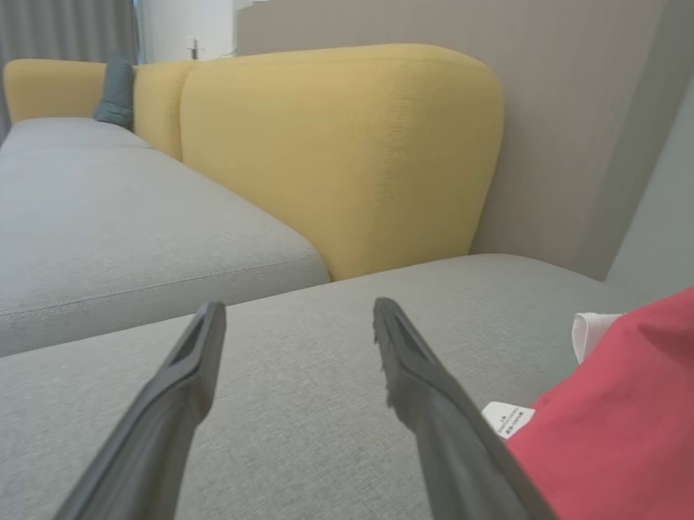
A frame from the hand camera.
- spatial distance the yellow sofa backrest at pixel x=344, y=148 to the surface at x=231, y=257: 274 mm
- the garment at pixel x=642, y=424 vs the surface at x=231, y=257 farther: the surface at x=231, y=257
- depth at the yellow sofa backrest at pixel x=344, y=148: 666 mm
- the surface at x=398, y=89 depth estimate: 602 mm
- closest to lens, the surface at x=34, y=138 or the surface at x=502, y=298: the surface at x=502, y=298
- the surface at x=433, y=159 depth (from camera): 651 mm
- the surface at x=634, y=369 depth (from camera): 232 mm
